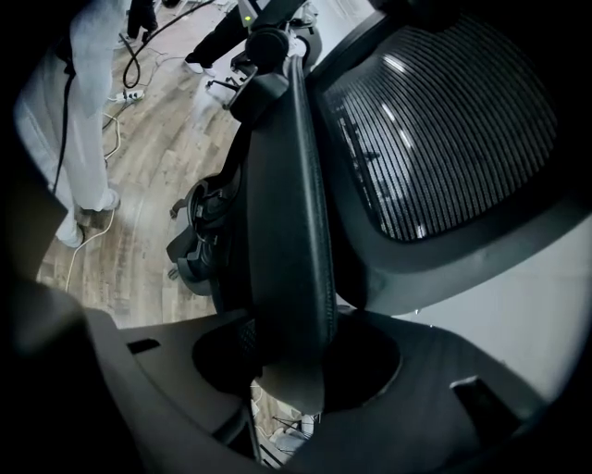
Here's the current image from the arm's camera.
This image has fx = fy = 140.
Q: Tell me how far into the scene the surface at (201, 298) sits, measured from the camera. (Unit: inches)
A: 30
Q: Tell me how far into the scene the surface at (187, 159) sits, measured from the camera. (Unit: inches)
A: 32
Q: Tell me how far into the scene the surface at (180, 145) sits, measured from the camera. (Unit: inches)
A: 30
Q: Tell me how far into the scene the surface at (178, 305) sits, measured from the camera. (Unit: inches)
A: 25
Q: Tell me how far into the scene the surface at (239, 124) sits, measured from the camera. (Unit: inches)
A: 49
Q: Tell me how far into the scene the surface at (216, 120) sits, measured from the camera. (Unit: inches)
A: 40
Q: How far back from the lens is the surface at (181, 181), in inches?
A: 30
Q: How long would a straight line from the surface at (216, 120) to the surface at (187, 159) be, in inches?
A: 23
